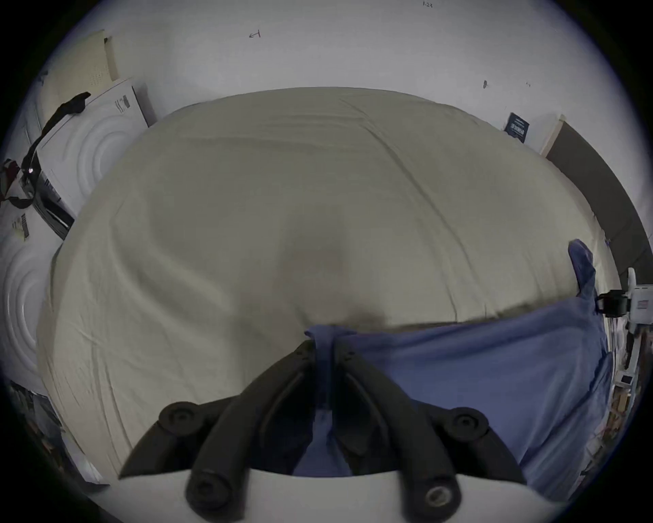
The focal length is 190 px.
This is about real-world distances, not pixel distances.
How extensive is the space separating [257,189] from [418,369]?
0.748 feet

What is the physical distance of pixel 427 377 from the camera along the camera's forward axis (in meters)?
0.12

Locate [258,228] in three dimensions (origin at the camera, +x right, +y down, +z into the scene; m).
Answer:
(-0.062, -0.030, 0.167)

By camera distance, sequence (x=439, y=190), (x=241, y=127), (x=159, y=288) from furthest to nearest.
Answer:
(x=241, y=127), (x=439, y=190), (x=159, y=288)

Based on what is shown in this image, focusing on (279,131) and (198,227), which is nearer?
(198,227)

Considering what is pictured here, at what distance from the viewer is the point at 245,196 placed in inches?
7.40

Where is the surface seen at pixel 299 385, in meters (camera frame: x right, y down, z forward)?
(-0.012, 0.055, 0.074)

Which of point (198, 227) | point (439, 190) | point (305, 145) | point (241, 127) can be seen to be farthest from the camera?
point (241, 127)

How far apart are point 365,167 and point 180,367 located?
278mm

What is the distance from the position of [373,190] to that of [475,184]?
0.18m

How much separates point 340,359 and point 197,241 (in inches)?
6.62

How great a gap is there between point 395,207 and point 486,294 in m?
0.12

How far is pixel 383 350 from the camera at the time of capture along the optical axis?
12.7 cm

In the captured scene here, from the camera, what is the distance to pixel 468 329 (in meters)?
0.13

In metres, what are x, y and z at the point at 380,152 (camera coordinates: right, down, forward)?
(0.074, -0.152, 0.233)

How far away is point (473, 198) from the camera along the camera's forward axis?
199 millimetres

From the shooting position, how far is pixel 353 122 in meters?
0.29

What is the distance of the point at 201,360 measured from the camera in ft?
0.37

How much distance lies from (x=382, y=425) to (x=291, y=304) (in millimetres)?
102

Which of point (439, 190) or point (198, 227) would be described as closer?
point (198, 227)

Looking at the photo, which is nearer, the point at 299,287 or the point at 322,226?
the point at 299,287

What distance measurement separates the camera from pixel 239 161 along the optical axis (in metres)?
0.22

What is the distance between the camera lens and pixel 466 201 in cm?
19.4
